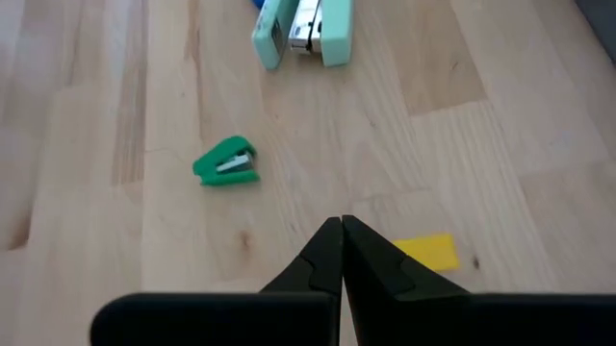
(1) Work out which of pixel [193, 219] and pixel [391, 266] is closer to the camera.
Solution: Pixel [391, 266].
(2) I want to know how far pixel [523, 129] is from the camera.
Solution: 181 millimeters.
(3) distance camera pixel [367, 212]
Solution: 184 millimeters.
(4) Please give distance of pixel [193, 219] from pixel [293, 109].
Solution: 100 millimeters.
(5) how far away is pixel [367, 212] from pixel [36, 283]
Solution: 232 millimeters.
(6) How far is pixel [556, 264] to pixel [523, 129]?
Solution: 76 millimeters.
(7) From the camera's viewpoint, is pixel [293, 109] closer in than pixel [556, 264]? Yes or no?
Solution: No.
